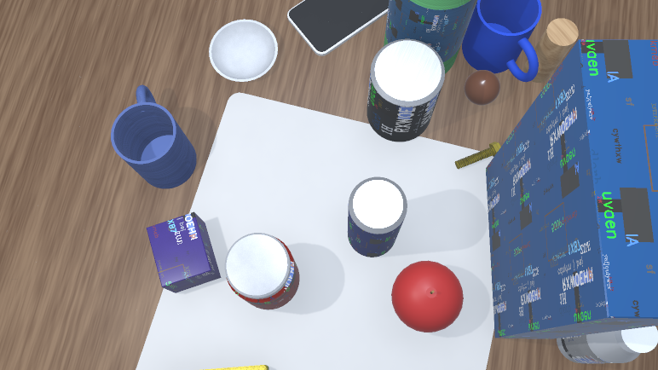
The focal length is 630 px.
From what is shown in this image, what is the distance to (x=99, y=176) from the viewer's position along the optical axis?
0.717 m

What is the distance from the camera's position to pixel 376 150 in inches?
28.20

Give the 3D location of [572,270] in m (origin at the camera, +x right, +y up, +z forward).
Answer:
(0.168, -0.059, 0.436)

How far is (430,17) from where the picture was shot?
1.985 ft

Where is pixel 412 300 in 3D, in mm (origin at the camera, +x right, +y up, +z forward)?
(80, -112, 608)

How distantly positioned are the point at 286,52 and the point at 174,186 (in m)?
0.209

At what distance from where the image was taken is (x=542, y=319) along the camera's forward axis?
19.67 inches

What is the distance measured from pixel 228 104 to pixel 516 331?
40.2 cm

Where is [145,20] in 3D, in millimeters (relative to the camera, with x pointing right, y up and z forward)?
(-227, 203, 772)

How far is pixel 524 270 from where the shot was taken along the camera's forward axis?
0.550 meters

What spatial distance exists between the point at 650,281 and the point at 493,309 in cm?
29.2

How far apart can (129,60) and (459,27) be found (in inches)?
15.48

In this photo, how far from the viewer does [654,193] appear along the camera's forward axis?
0.397m

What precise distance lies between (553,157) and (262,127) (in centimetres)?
35.4

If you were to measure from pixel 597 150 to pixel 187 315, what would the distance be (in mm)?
449

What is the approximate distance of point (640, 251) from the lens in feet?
1.270

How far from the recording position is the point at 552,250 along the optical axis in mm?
477

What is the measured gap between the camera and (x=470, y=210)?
0.694 metres
